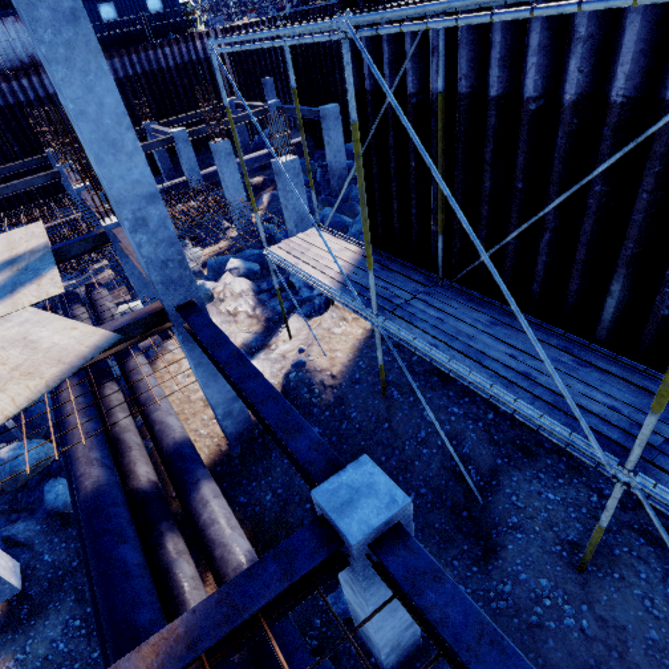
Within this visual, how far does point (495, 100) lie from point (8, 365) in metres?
7.65

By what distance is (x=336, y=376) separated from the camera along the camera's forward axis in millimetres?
9117

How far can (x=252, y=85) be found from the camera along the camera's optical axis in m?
33.4

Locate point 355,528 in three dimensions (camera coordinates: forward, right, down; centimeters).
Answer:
(325, 16, 153)

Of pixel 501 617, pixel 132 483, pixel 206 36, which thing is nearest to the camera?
pixel 501 617

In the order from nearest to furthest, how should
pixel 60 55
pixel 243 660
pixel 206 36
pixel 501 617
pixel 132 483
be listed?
1. pixel 60 55
2. pixel 501 617
3. pixel 243 660
4. pixel 132 483
5. pixel 206 36

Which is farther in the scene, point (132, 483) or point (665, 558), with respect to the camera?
point (132, 483)

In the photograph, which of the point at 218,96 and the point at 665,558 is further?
the point at 218,96

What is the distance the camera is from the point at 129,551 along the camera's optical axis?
227 inches

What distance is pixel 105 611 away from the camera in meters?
5.13

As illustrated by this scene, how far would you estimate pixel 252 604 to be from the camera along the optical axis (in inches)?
120

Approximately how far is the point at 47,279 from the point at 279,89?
105 ft

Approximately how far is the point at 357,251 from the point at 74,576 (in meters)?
8.80

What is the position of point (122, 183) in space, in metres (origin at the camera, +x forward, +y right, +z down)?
(5.71, -2.83, -1.99)

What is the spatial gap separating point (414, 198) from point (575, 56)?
10.3 ft

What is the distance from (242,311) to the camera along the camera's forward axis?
13.6 m

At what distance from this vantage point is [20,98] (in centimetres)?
2308

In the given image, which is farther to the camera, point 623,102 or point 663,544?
point 663,544

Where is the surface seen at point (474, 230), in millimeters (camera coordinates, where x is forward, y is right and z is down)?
(6904, 2223, -1635)

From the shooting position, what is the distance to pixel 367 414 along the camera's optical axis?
821cm

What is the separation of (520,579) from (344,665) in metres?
2.65

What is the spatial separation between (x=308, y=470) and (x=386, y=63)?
615cm

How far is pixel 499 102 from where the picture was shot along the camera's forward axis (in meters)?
5.53
